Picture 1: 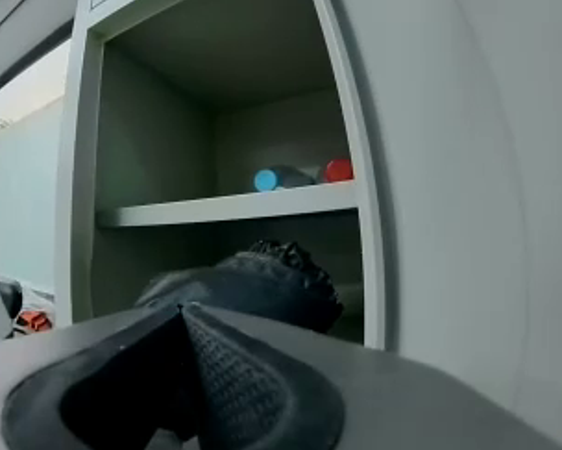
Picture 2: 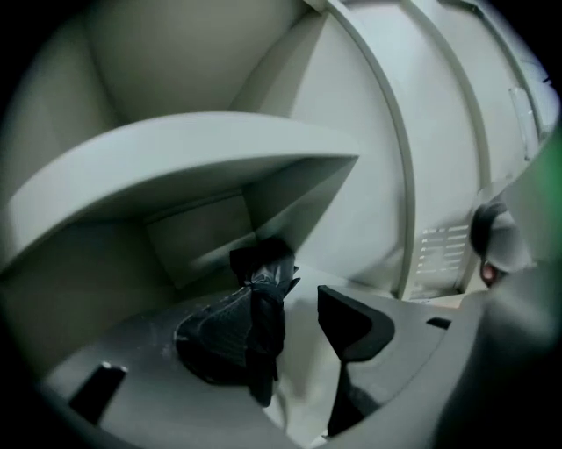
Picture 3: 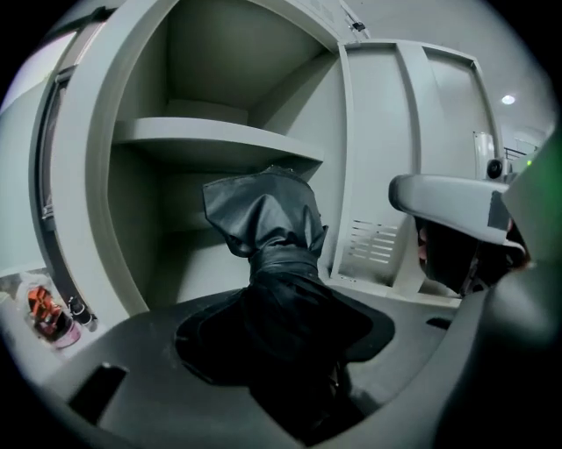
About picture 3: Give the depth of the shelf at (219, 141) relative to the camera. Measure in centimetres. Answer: 11.7
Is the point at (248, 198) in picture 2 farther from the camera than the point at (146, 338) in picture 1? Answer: Yes.
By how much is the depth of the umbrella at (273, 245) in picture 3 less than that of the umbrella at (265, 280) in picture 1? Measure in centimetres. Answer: 8.9
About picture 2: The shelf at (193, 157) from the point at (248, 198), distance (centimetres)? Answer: 34.5
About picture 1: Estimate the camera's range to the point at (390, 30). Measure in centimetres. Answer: 12.4
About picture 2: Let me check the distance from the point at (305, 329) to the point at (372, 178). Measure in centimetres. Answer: 20.4
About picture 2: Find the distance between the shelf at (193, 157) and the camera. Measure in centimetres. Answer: 4.0
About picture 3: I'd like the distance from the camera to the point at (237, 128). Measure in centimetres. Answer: 12.0
